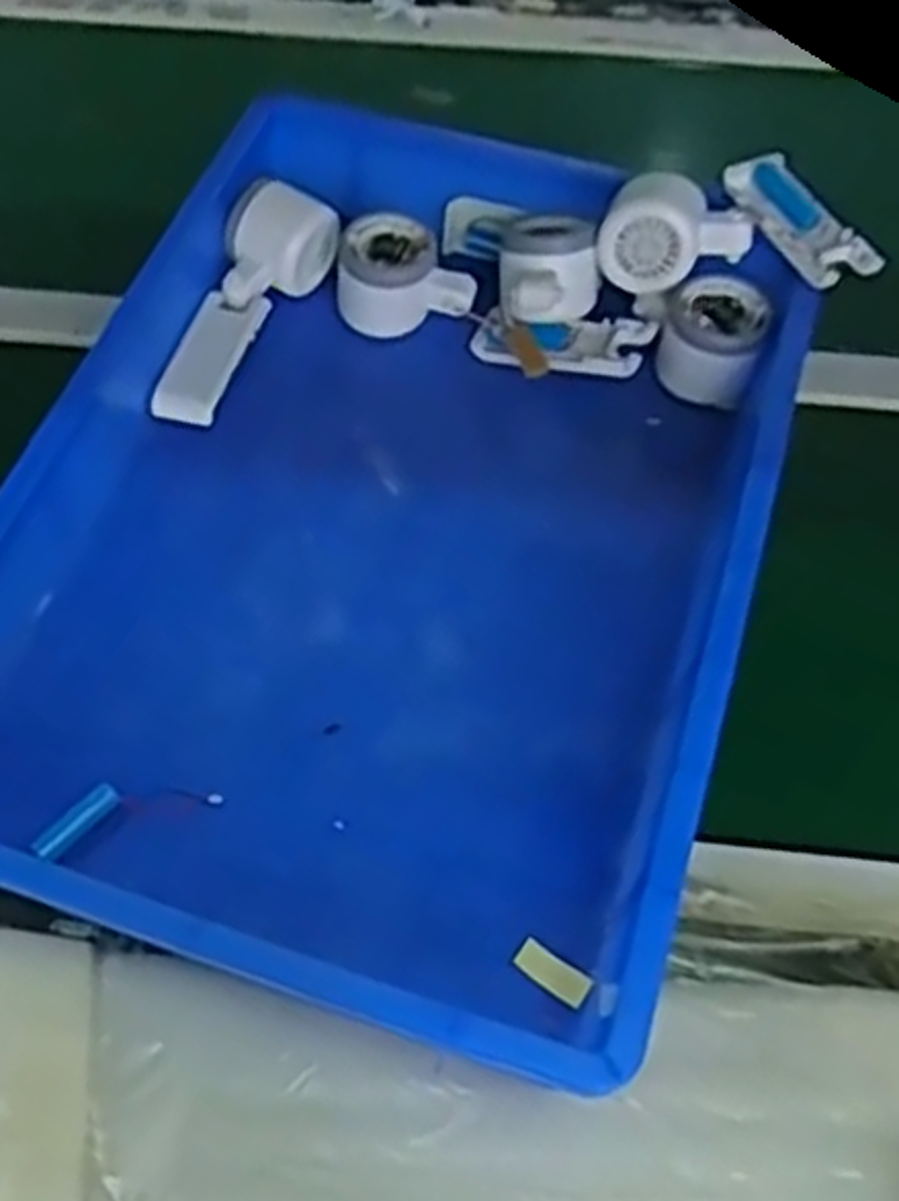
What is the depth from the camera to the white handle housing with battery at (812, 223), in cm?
73.5
